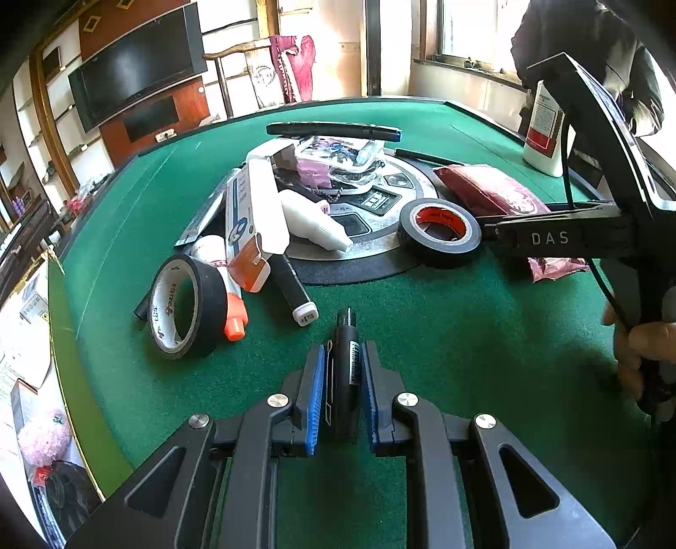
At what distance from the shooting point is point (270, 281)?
0.162 meters

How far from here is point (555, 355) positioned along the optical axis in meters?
0.117

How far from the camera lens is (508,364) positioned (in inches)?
4.71

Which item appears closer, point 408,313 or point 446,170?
point 408,313

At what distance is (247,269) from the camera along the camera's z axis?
13.1 centimetres

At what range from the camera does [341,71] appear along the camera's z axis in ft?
5.045

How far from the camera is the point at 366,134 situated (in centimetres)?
21.4

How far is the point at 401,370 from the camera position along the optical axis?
124 mm

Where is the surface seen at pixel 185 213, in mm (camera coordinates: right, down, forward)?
(-160, -77, 230)

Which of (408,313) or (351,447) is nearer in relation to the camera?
(351,447)

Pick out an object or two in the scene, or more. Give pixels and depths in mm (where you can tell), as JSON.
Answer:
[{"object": "short black pen-like cylinder", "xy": [344, 380], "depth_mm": 105}, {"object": "white cap", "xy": [306, 314], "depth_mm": 133}, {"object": "small white bottle", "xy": [315, 222], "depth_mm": 166}, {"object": "red label", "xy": [545, 131]}, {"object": "red core", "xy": [440, 232]}, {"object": "clear plastic case", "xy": [338, 156]}]

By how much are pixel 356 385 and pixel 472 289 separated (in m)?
0.101

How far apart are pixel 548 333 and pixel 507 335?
3.7cm

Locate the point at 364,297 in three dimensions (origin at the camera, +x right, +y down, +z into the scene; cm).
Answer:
(1.5, 0.6, 15.4)

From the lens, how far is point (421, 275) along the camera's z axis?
6.40 inches

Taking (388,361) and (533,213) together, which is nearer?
(388,361)

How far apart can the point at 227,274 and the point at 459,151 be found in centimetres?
33.6

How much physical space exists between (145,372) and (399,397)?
150mm
